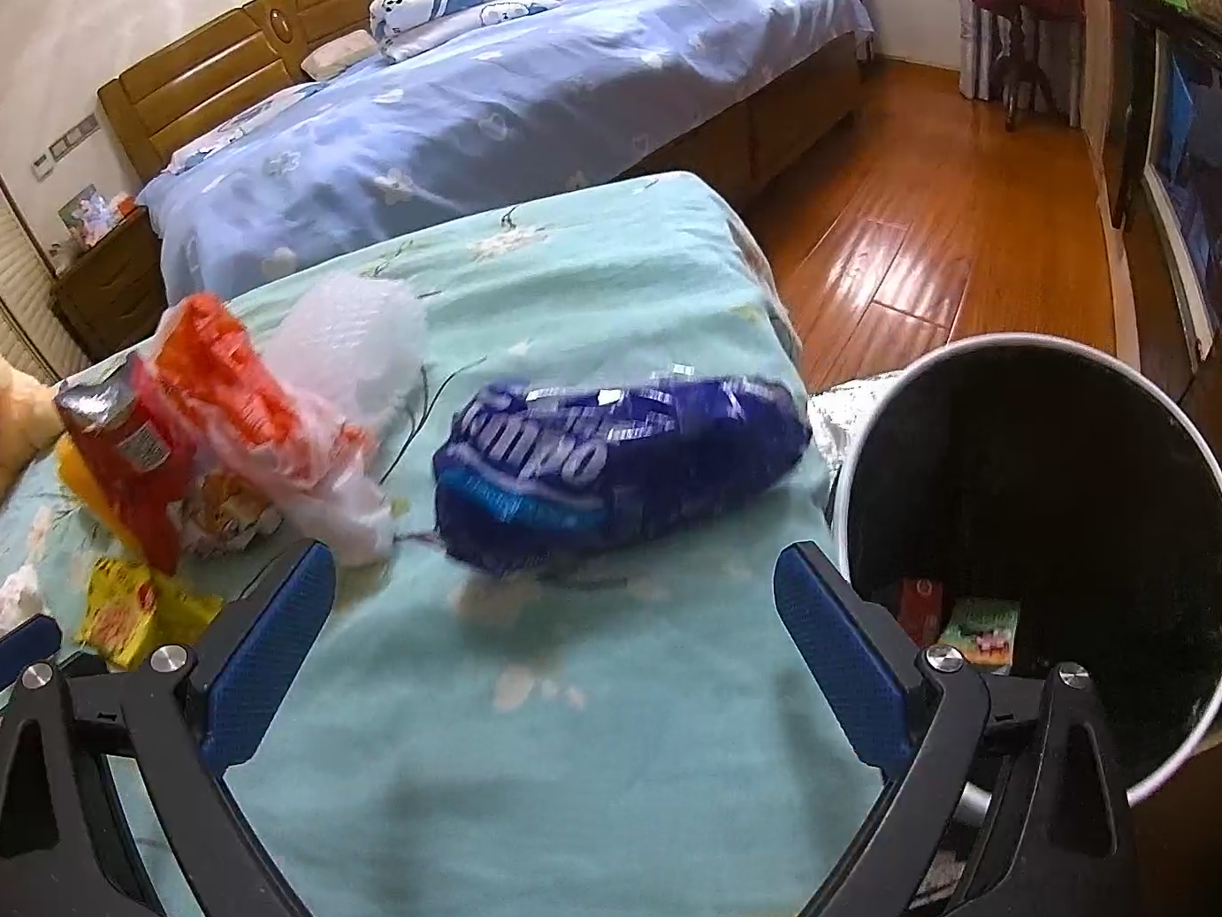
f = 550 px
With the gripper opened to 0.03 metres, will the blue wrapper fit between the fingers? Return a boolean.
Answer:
false
